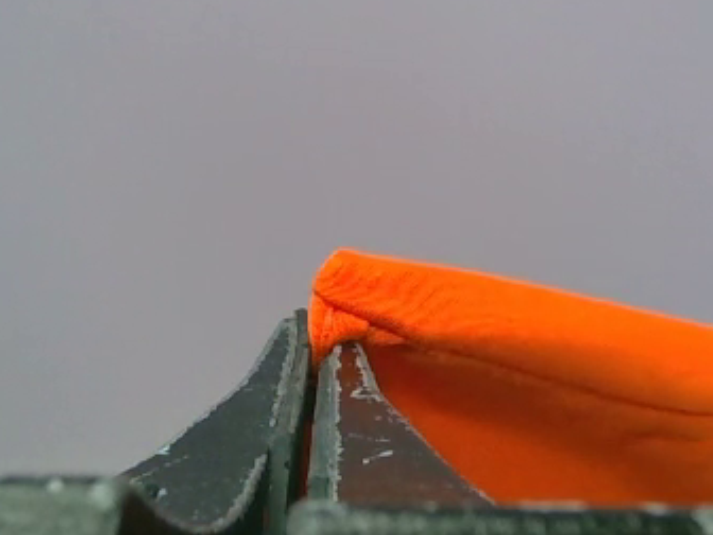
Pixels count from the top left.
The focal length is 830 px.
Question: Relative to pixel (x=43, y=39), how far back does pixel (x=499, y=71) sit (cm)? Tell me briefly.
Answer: About 12.4 cm further away.

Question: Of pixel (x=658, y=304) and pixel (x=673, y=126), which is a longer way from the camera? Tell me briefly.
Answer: Pixel (x=658, y=304) is deeper.

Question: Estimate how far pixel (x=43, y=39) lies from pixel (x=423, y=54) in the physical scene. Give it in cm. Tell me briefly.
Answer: Best guess: 28.0 cm.

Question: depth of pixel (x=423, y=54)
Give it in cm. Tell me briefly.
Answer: It's roughly 64.8 cm from the lens.

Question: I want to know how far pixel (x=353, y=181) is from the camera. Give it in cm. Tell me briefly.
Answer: It's 68.6 cm away.

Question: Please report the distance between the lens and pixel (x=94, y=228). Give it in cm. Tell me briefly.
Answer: The depth is 63.5 cm.

